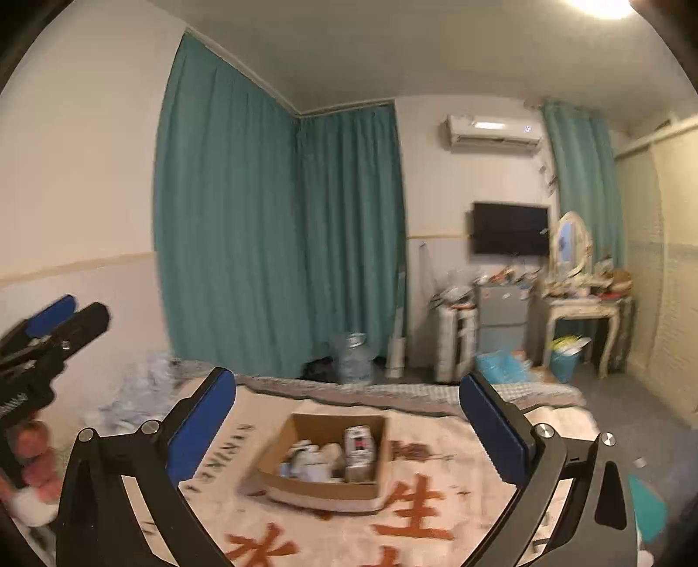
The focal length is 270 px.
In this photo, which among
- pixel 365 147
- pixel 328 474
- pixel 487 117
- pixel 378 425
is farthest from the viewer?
pixel 365 147

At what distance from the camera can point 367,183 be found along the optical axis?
7.250 feet

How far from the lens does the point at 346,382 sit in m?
1.91

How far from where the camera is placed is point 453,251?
2074 mm

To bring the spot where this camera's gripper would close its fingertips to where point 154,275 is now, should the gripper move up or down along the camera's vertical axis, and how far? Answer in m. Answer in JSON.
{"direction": "up", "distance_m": 0.106}

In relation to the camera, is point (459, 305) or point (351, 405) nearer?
point (351, 405)

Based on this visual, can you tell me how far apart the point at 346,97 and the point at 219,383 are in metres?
2.65

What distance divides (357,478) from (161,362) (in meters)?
0.76

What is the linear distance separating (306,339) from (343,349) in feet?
1.83

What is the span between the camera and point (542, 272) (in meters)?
1.82

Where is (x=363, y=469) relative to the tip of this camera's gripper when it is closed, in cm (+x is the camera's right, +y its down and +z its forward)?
(2.5, 27.8, 27.5)

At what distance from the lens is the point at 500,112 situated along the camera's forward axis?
5.728ft

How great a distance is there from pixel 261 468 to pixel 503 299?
5.935ft

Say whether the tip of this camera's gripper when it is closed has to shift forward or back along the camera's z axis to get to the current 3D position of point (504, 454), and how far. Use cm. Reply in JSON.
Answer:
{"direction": "back", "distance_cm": 6.4}

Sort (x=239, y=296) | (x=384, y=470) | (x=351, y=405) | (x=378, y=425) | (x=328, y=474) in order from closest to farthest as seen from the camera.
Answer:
(x=384, y=470), (x=328, y=474), (x=378, y=425), (x=351, y=405), (x=239, y=296)

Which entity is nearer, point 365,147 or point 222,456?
point 222,456

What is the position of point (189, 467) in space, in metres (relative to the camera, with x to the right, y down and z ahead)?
(-0.052, 0.057, 0.063)

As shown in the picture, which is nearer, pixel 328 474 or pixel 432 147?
pixel 328 474

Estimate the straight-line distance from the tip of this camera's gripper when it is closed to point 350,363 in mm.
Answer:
1818

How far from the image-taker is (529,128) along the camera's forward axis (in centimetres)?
154.9

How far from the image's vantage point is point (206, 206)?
3.997 ft

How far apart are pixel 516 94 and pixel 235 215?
101.55 inches

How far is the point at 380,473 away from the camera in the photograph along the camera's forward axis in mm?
362

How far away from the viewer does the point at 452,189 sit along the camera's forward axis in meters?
2.00

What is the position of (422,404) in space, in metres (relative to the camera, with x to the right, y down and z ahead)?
(0.201, 0.305, 0.673)

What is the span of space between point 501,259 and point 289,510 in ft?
7.20

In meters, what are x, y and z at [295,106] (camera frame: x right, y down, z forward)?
(-0.505, -1.774, 2.076)
